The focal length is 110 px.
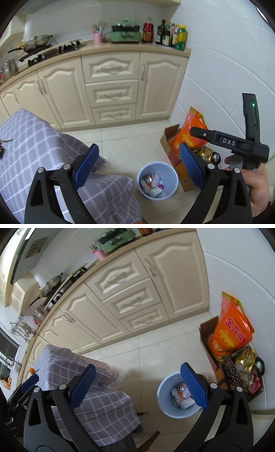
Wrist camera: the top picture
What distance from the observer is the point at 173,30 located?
0.657 meters

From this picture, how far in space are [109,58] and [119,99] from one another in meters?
0.361

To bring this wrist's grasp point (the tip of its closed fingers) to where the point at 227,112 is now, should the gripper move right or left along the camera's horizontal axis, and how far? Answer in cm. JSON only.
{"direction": "right", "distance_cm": 55.1}

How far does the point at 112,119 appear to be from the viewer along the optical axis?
1018 mm

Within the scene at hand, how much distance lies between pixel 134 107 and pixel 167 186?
2.394 ft

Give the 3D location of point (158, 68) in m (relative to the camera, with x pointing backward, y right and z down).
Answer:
(-0.755, 0.154, -0.364)

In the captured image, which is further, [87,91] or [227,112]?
[87,91]

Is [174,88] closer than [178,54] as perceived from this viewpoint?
No

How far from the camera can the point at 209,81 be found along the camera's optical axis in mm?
590

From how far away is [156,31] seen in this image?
81.8 cm

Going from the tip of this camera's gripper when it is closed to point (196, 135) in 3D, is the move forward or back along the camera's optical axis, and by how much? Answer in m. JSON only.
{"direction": "forward", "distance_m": 0.038}

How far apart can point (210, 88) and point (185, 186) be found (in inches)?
30.18

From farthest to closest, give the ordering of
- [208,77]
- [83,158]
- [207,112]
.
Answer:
[207,112] → [208,77] → [83,158]

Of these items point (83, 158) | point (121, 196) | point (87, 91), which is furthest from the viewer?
point (87, 91)

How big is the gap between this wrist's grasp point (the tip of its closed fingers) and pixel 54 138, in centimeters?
18.8

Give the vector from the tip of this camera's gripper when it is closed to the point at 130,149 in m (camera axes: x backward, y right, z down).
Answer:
(-0.824, -0.072, 0.276)

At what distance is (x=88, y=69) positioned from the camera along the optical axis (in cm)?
62.8

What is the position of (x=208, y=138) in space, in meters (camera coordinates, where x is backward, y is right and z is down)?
(-0.136, 0.109, 0.035)

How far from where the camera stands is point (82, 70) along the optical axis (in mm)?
616

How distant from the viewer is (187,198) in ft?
2.028

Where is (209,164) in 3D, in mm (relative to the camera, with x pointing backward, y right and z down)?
(-67, 59, 41)

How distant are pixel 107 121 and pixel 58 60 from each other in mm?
734

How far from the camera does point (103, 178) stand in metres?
0.225

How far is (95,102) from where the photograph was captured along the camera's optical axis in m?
0.834

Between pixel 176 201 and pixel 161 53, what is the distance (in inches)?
45.84

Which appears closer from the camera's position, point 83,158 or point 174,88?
point 83,158

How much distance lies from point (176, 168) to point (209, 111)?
537 mm
